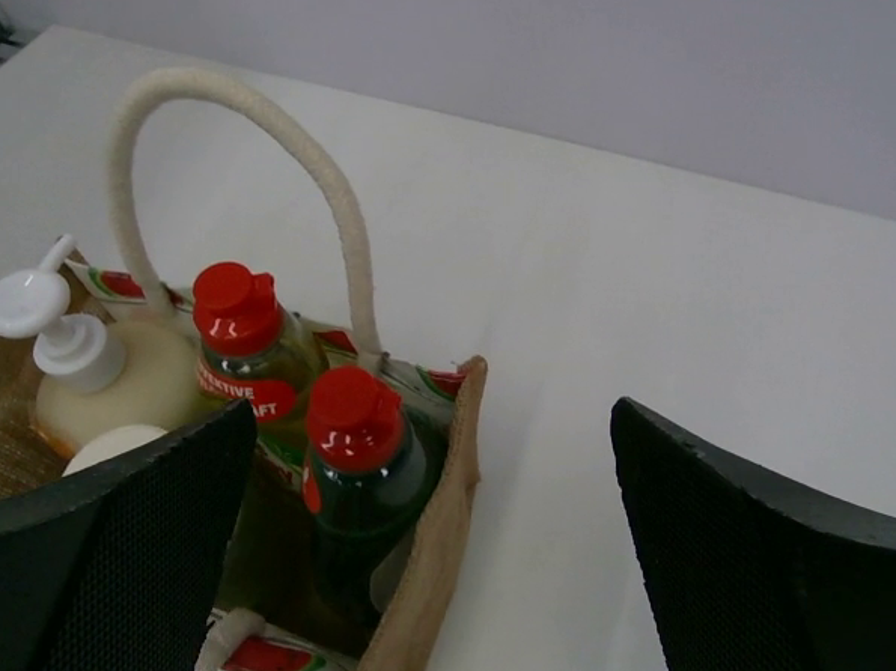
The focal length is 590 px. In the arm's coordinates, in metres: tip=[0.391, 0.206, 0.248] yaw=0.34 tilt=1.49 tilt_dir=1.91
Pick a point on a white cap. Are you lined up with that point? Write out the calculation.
White cap: at (76, 349)
Where the gripper would land if it went straight down: (436, 512)
Error right in the picture ≈ -0.151 m
Error up in the picture ≈ 0.066 m
Picture right, in the arm's axes = (cos(yaw), sin(yaw)) = (cos(0.34), sin(0.34)) = (0.943, 0.333)
Picture up, in the arm's axes = (-sin(yaw), cos(yaw)) = (-0.333, 0.943)
Move = error right × picture right + error up × picture up = -0.151 × (0.943, 0.333) + 0.066 × (-0.333, 0.943) = (-0.164, 0.012) m
New position = tip + move = (0.391, 0.206) + (-0.164, 0.012) = (0.227, 0.218) m
Distance to move = √((-0.164)² + 0.012²) = 0.164 m
Lined up (within 0.02 m)? 0.164 ≥ 0.02, so no
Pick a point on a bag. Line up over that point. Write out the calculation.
Bag: at (9, 462)
Where the gripper would land if it went straight down: (436, 512)
Error right in the picture ≈ -0.200 m
Error up in the picture ≈ 0.039 m
Picture right, in the arm's axes = (cos(yaw), sin(yaw)) = (cos(0.34), sin(0.34)) = (0.943, 0.333)
Picture up, in the arm's axes = (-sin(yaw), cos(yaw)) = (-0.333, 0.943)
Move = error right × picture right + error up × picture up = -0.200 × (0.943, 0.333) + 0.039 × (-0.333, 0.943) = (-0.202, -0.030) m
New position = tip + move = (0.391, 0.206) + (-0.202, -0.030) = (0.189, 0.176) m
Distance to move = √((-0.202)² + (-0.030)²) = 0.204 m
Lined up to begin with (within 0.02 m)? 0.204 ≥ 0.02, so no
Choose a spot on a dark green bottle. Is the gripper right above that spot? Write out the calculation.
Dark green bottle: at (374, 465)
Where the gripper would land if it went straight down: (436, 512)
Error right in the picture ≈ -0.019 m
Error up in the picture ≈ 0.006 m
Picture right, in the arm's axes = (cos(yaw), sin(yaw)) = (cos(0.34), sin(0.34)) = (0.943, 0.333)
Picture up, in the arm's axes = (-sin(yaw), cos(yaw)) = (-0.333, 0.943)
Move = error right × picture right + error up × picture up = -0.019 × (0.943, 0.333) + 0.006 × (-0.333, 0.943) = (-0.020, -0.001) m
New position = tip + move = (0.391, 0.206) + (-0.020, -0.001) = (0.371, 0.205) m
Distance to move = √((-0.020)² + (-0.001)²) = 0.02002 m
Lined up (within 0.02 m)? 0.02002 ≥ 0.02, so no
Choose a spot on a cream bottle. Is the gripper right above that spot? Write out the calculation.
Cream bottle: at (125, 372)
Where the gripper would land if it went straight down: (436, 512)
Error right in the picture ≈ -0.144 m
Error up in the picture ≈ 0.072 m
Picture right, in the arm's axes = (cos(yaw), sin(yaw)) = (cos(0.34), sin(0.34)) = (0.943, 0.333)
Picture up, in the arm's axes = (-sin(yaw), cos(yaw)) = (-0.333, 0.943)
Move = error right × picture right + error up × picture up = -0.144 × (0.943, 0.333) + 0.072 × (-0.333, 0.943) = (-0.160, 0.020) m
New position = tip + move = (0.391, 0.206) + (-0.160, 0.020) = (0.231, 0.226) m
Distance to move = √((-0.160)² + 0.020²) = 0.161 m
Lined up (within 0.02 m)? 0.161 ≥ 0.02, so no
